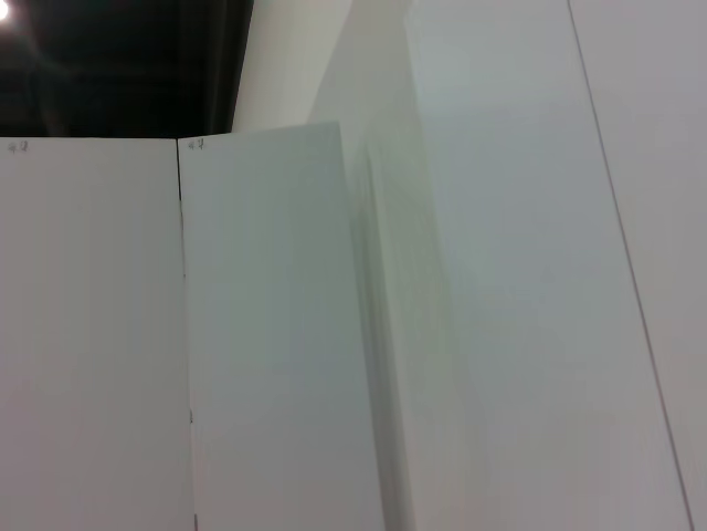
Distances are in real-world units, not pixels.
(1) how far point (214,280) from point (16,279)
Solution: around 0.40 m
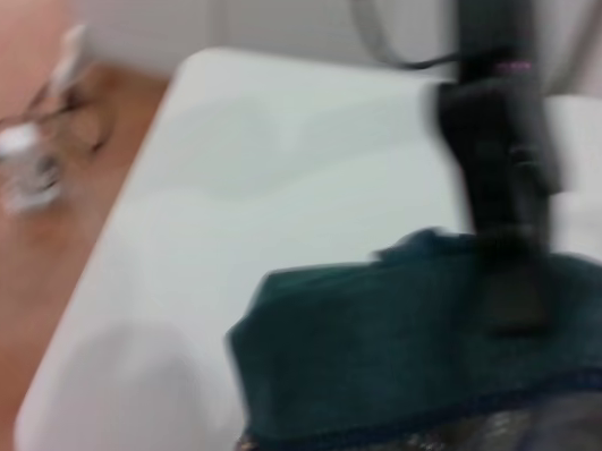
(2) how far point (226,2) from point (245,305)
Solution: around 1.23 m
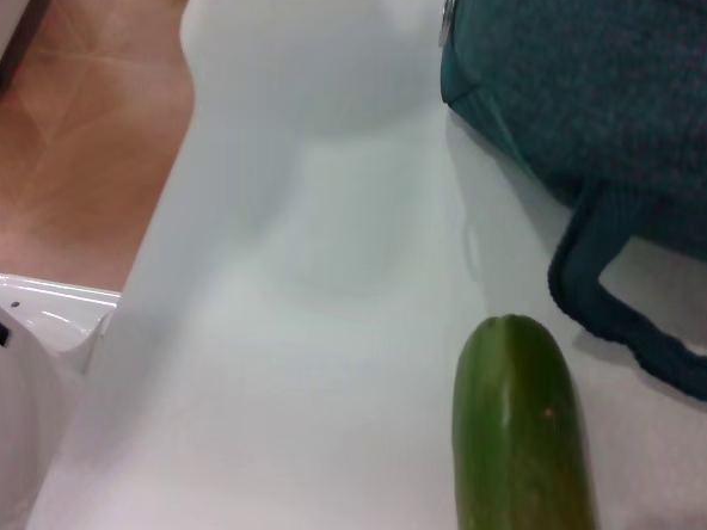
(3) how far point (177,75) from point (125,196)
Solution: around 0.30 m
